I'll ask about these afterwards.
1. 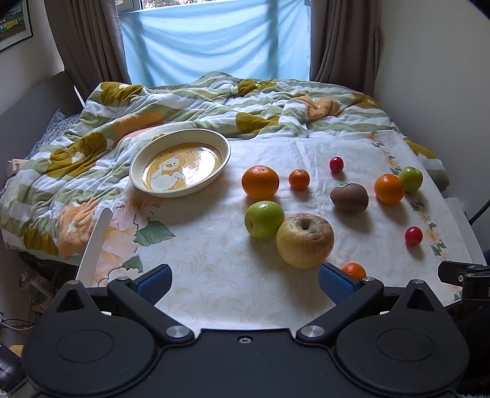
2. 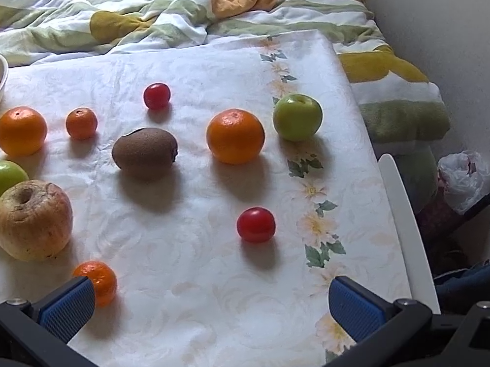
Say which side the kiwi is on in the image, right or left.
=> left
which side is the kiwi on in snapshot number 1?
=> right
